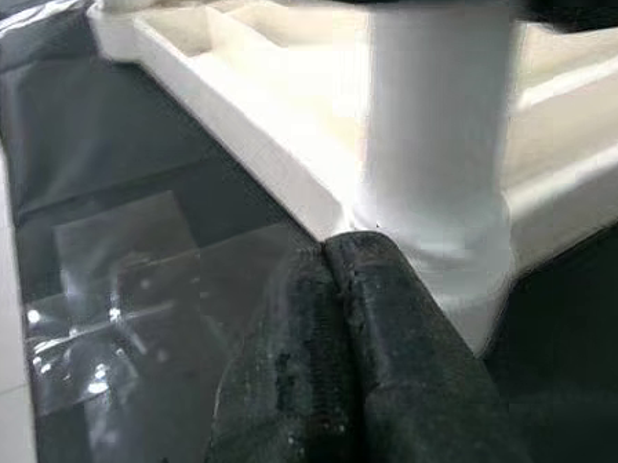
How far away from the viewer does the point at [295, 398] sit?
Close to 0.061 m.
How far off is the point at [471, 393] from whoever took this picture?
The camera is 0.062 m from the point at [471, 393].
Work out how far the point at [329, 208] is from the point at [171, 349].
Best guess: 0.078 m.
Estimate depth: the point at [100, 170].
It's about 0.287 m away.
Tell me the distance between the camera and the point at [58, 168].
About 0.289 m.
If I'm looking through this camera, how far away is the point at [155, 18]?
Somewhere near 0.381 m.
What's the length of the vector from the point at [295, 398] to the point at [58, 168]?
The distance is about 0.268 m.
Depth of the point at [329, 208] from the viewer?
Looks like 0.219 m.
